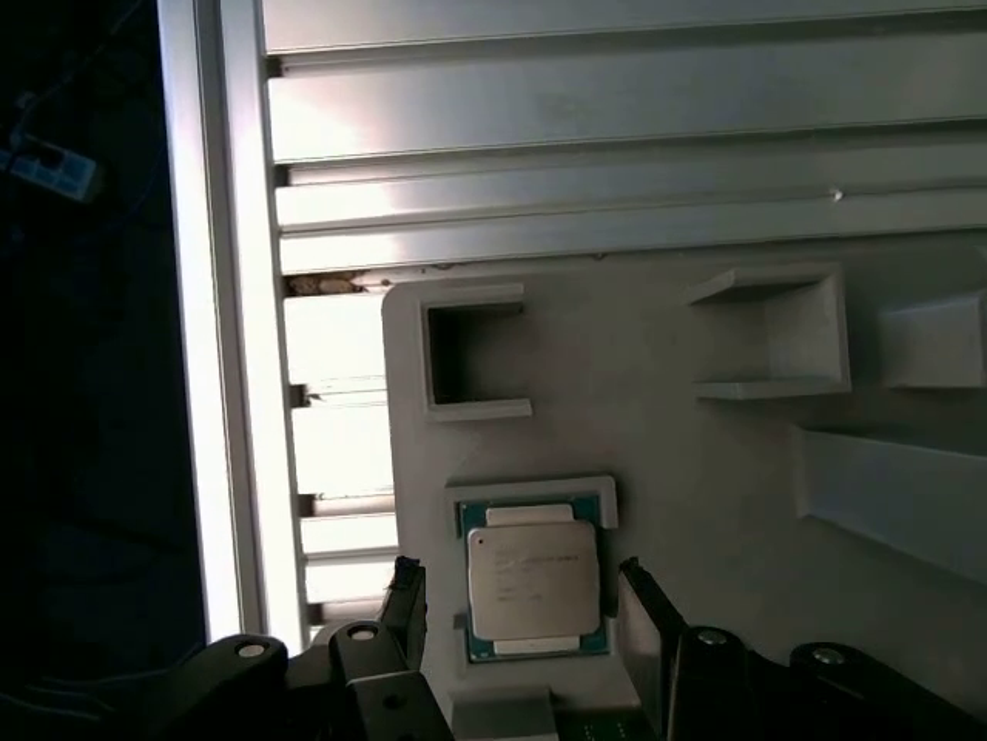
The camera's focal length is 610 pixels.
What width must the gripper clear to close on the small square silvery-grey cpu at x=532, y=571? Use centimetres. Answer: Roughly 4.3 centimetres.
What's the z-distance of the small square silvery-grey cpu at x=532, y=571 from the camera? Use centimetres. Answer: 20.0 centimetres from the camera.
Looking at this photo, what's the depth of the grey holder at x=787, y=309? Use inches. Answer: 7.9 inches from the camera.
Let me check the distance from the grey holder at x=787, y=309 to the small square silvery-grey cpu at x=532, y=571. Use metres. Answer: Close to 0.120 metres.
